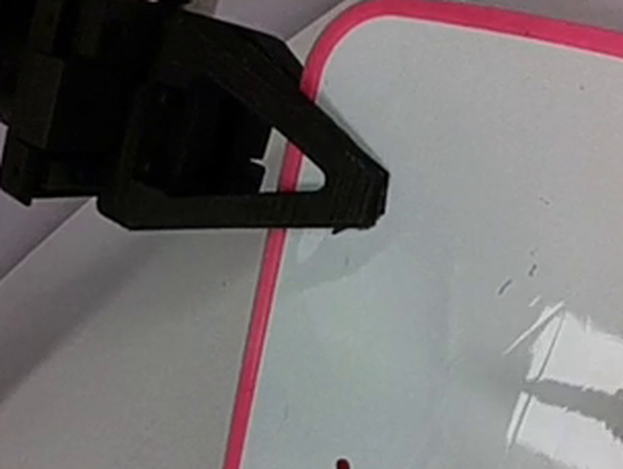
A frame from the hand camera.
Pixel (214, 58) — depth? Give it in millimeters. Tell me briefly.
194 mm from the camera.
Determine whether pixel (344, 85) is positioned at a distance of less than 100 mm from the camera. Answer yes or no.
no
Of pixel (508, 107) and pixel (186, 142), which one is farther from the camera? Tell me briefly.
Pixel (186, 142) sits farther back.
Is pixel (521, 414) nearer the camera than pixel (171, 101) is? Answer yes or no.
yes
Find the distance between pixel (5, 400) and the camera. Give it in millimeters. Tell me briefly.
Maybe 457 mm.
